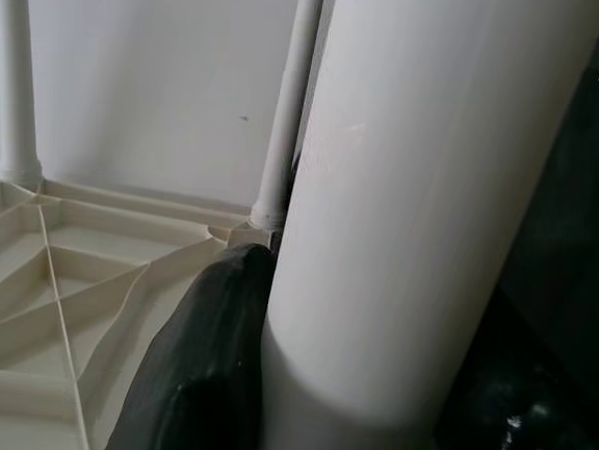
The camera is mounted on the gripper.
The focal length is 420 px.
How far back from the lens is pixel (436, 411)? 0.064 metres
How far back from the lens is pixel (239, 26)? 0.442 metres
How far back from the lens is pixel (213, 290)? 0.066 metres
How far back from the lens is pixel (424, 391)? 0.061 metres
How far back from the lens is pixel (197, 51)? 0.440 metres
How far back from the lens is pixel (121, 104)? 0.435 metres
